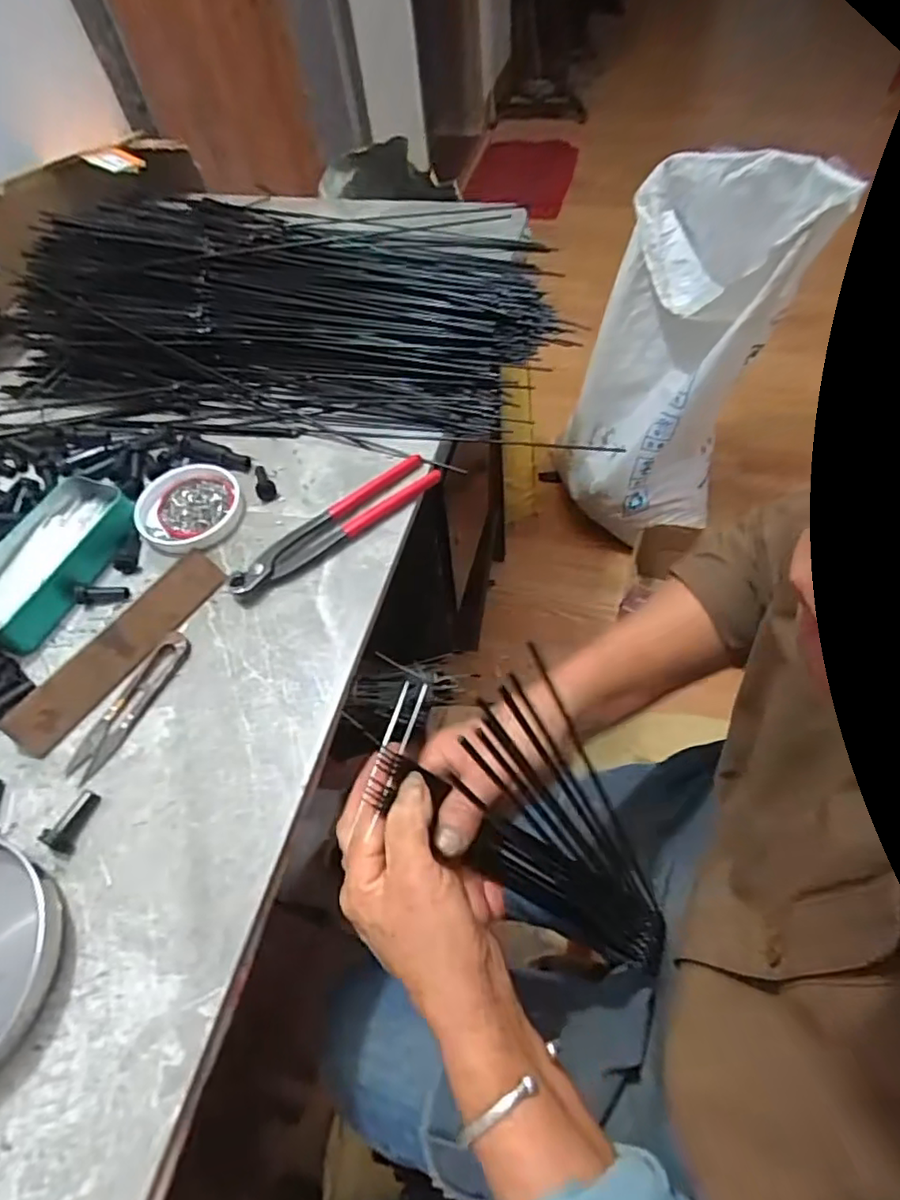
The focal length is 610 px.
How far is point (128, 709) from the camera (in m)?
0.43
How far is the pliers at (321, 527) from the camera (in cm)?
50.5
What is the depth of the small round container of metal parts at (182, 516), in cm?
53.3
